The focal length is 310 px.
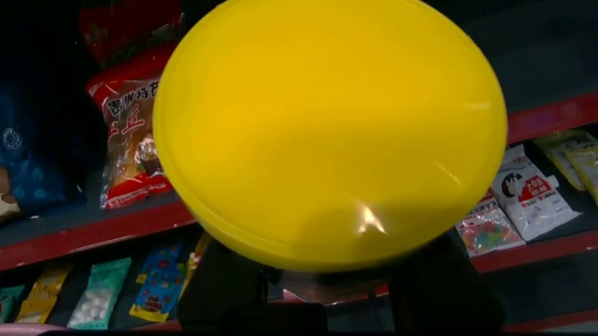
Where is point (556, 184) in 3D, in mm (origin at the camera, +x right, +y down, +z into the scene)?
(620, 21, 729)

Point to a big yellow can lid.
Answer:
(327, 121)

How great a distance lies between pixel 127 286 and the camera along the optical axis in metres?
0.910

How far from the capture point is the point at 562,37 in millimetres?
486

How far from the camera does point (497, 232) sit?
0.698m

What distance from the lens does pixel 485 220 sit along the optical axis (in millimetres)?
710

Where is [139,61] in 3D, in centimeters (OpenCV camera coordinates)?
(-28.2, -20.4, 53.8)

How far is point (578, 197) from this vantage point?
721 millimetres

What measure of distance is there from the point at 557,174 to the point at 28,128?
3.796ft

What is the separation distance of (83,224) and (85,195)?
0.300ft

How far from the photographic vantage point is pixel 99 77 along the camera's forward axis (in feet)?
1.806

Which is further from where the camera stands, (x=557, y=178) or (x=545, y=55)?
(x=557, y=178)

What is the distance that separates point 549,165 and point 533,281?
0.442m

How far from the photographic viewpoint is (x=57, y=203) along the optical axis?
54.1 cm

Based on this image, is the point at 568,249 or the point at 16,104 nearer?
the point at 16,104

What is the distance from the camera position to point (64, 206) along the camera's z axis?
545 mm

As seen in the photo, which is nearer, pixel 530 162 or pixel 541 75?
pixel 541 75

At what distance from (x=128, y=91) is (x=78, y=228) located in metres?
0.241
